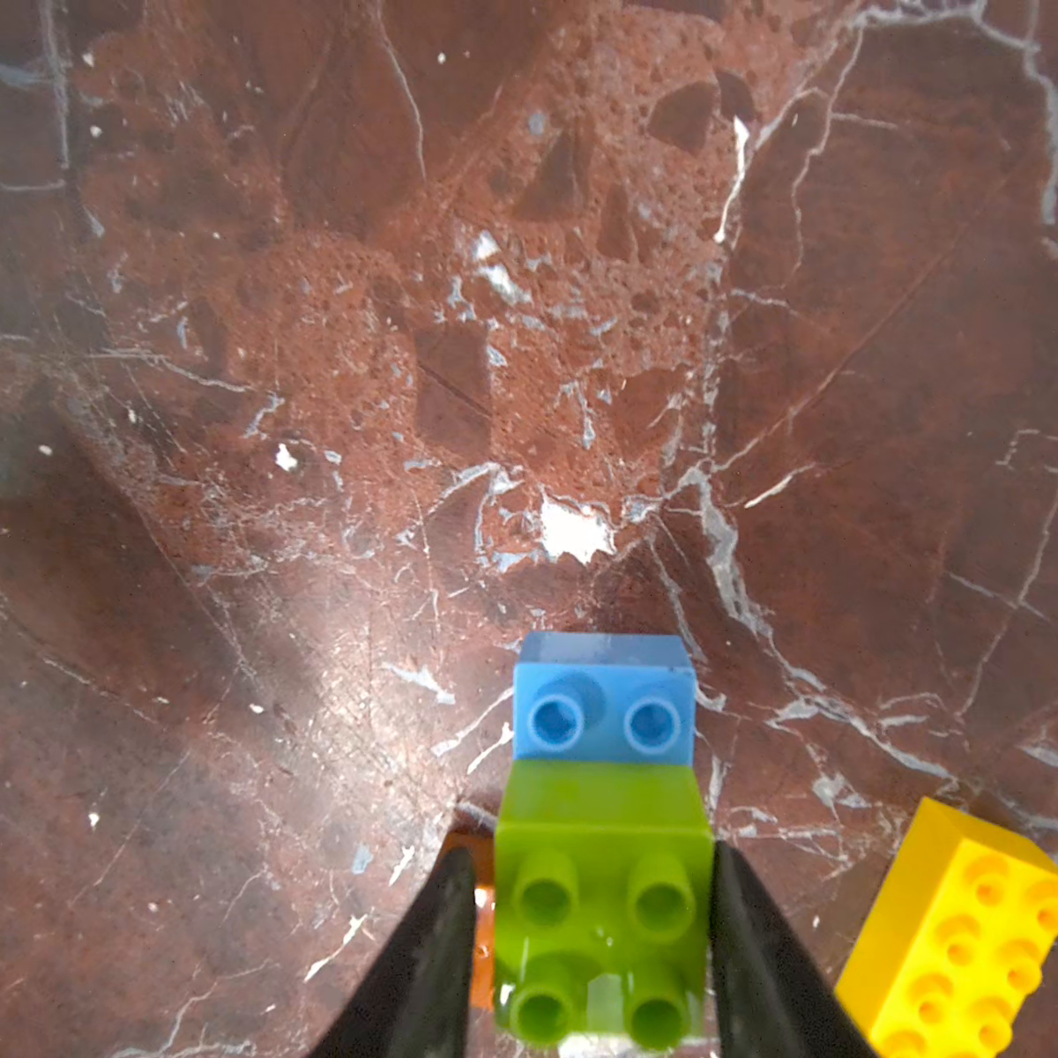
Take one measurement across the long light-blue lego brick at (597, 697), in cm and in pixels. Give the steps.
Physical size ≈ 3.1 cm
Edge pixels: (514, 695), (695, 700)
Size in pixels = √((695 − 514)² + (700 − 695)²) = 181 px
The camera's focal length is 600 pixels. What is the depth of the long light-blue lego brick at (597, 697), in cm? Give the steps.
Depth = focal length × physical size / size in pixels = 600 × 3.1 / 181 = 10.3 cm
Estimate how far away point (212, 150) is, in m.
0.15
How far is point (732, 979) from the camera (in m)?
0.08
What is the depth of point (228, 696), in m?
0.17
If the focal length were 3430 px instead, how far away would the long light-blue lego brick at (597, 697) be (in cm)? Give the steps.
Depth = focal length × physical size / size in pixels = 3430 × 3.1 / 181 = 58.7 cm
